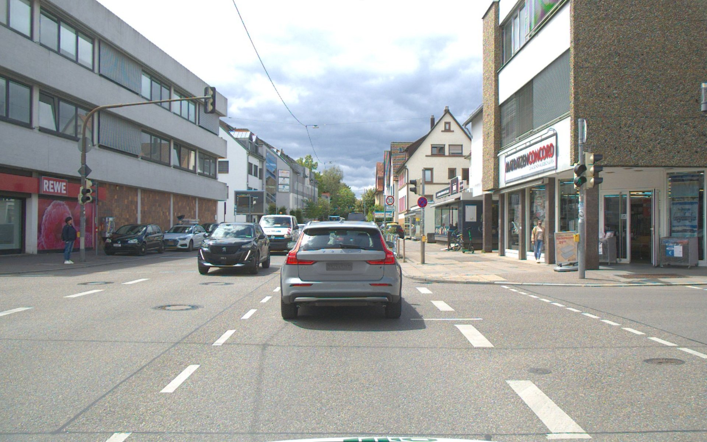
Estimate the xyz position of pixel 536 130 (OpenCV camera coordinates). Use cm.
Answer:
(649, -303, 2179)

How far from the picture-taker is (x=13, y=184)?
24.3m

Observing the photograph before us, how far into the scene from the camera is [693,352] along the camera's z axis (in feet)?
21.5

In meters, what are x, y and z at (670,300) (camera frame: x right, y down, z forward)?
(5.75, 1.46, 10.99)

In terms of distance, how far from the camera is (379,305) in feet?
29.4

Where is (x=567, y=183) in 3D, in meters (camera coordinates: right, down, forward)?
(7.75, -1.18, 22.13)

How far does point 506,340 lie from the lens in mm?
7471

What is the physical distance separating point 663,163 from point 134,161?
28193mm

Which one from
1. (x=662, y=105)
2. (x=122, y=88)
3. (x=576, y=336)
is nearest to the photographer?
(x=576, y=336)

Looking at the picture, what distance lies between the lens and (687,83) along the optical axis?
55.2 ft

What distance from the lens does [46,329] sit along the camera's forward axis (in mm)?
8278

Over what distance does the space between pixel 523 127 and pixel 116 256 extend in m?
18.4

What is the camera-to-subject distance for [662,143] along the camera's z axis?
1682 centimetres

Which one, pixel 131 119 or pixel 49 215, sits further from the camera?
pixel 131 119

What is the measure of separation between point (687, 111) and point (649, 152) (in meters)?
1.56

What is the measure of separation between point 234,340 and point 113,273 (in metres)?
12.7

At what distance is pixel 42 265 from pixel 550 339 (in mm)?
19374

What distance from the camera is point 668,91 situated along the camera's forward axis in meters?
16.8

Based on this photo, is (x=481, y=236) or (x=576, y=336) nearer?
(x=576, y=336)

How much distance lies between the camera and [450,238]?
3438 cm

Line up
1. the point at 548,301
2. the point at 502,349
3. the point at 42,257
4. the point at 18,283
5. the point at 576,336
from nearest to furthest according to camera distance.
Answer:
the point at 502,349 < the point at 576,336 < the point at 548,301 < the point at 18,283 < the point at 42,257

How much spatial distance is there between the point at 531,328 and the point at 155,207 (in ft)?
114

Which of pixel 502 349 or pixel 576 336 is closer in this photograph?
pixel 502 349
